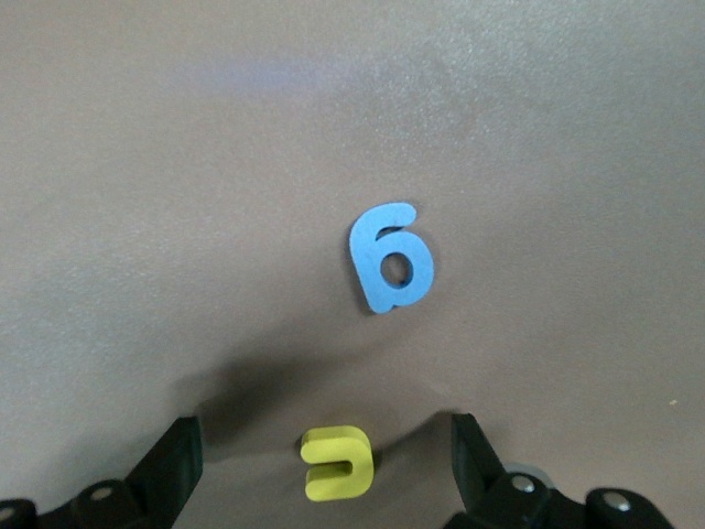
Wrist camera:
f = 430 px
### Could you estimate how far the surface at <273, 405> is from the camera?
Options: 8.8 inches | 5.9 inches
5.9 inches

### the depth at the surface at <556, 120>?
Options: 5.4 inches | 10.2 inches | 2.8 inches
5.4 inches

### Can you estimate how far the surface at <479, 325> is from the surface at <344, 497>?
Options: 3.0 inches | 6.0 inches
3.0 inches

